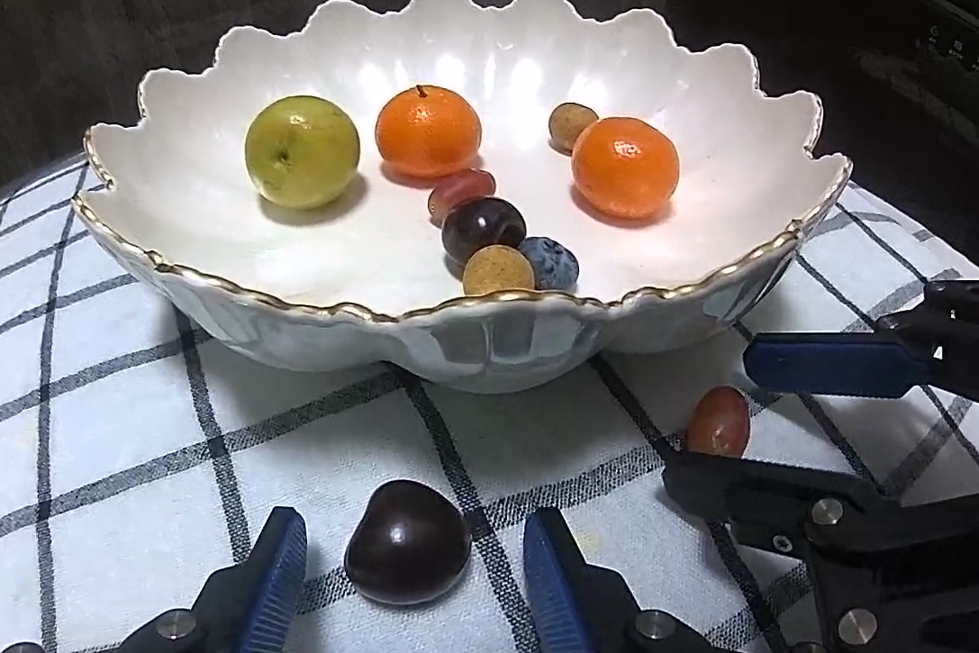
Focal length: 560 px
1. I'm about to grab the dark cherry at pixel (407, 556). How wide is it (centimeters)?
2.6 centimeters
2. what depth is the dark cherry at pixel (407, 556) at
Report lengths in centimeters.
11.4 centimeters from the camera.
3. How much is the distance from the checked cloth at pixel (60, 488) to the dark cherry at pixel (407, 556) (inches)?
4.5 inches
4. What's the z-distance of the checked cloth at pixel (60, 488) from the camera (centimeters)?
The camera is 14.7 centimeters from the checked cloth at pixel (60, 488).
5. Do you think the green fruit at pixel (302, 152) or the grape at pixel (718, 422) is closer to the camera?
That would be the grape.
